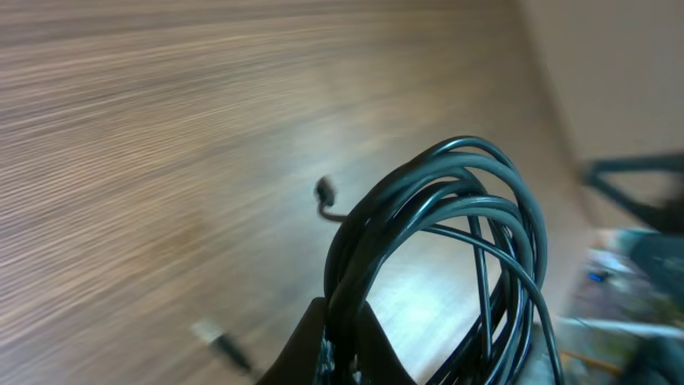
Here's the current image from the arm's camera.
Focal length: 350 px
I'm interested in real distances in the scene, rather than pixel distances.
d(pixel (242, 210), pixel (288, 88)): 11.9 centimeters
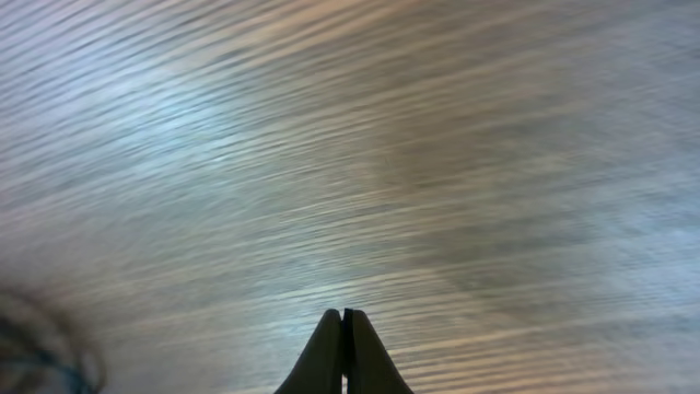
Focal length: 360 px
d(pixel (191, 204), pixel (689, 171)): 16.5 centimeters
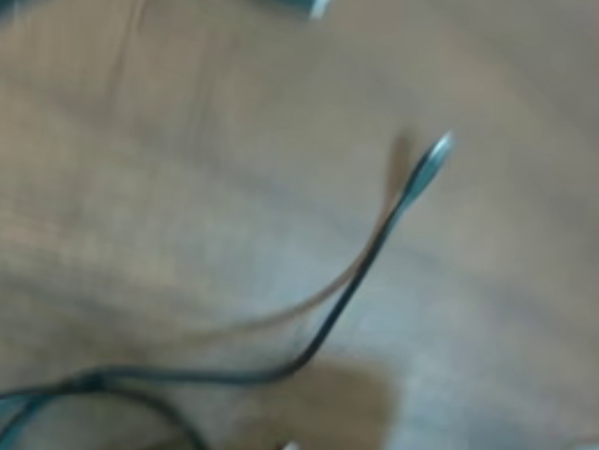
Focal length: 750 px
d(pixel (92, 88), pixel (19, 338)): 7.9 centimeters
